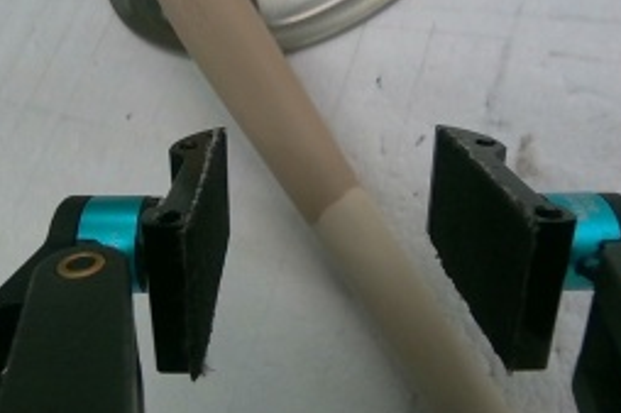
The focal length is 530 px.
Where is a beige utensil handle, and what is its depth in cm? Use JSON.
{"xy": [223, 35], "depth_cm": 14.3}
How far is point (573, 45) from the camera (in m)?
0.130
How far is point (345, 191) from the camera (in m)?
0.105
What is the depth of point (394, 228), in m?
0.127
